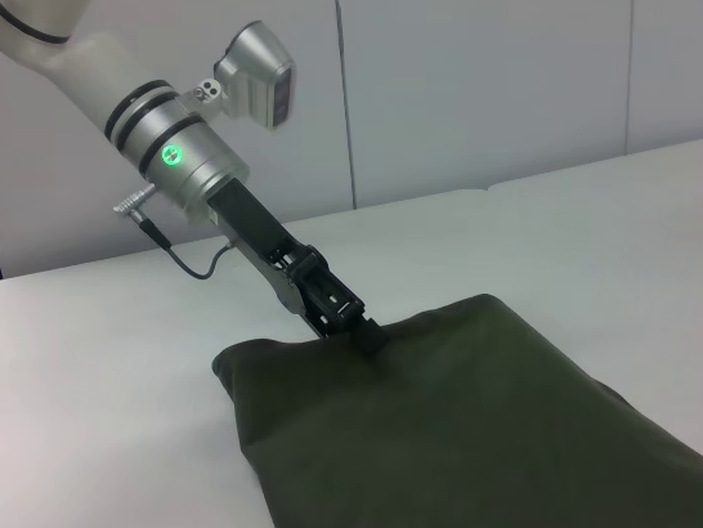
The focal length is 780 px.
### Who's farther from the camera here, point (384,305) or point (401,81)? Reply in plain English.
I think point (401,81).

### Camera distance of point (295,505)? Reply in plain English.
0.43 m, roughly.

### Depth order question: does point (209,344) come after point (596,358) going away from the camera? Answer yes or no.
Yes

### How much is the distance from point (16,260) to point (241,344)? Reply in plain English.
Approximately 0.38 m.

